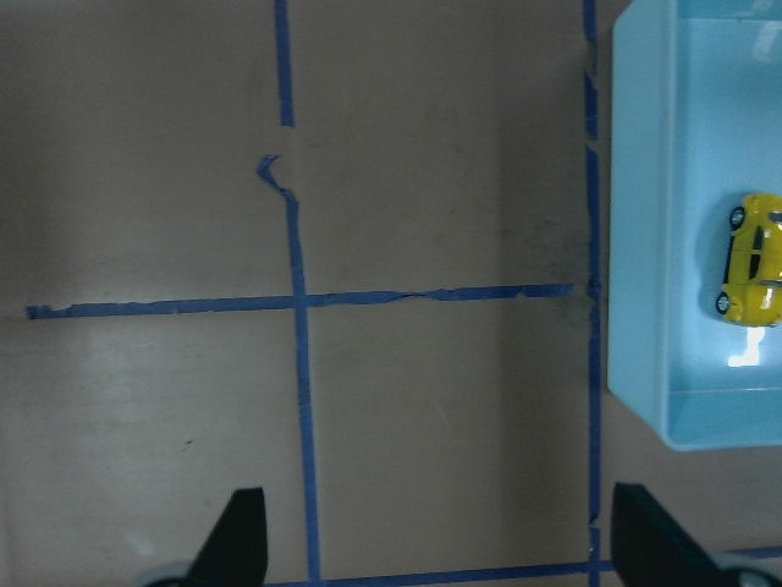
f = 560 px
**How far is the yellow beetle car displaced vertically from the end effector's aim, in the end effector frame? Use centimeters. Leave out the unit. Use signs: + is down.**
-2.8

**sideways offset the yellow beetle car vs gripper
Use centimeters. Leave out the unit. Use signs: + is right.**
26.6

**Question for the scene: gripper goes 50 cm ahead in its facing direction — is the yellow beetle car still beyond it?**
No.

